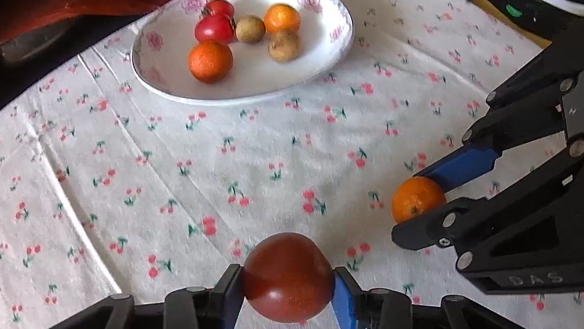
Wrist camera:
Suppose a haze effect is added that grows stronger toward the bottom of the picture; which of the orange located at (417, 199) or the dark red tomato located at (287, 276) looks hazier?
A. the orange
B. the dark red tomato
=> B. the dark red tomato
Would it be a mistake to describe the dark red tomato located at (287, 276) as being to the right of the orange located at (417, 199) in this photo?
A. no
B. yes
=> B. yes
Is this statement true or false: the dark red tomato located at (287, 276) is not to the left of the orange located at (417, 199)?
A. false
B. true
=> A. false
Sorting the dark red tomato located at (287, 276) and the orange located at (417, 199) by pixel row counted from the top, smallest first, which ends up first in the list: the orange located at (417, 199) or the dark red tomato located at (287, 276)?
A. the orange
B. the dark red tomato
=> A. the orange
